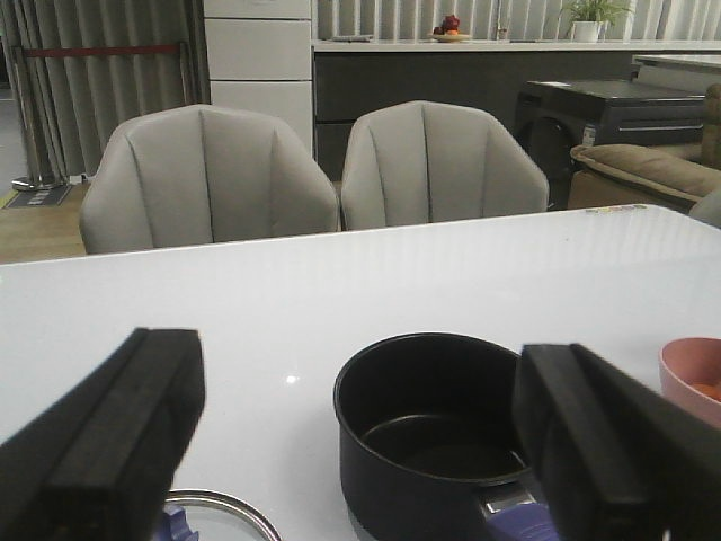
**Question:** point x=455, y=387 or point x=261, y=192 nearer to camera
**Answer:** point x=455, y=387

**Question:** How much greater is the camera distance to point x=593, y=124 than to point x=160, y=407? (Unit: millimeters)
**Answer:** 1920

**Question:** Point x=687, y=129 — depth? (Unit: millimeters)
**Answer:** 2020

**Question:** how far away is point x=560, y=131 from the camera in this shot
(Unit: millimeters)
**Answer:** 2164

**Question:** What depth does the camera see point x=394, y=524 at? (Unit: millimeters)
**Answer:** 377

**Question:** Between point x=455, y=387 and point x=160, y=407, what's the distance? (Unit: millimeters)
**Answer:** 447

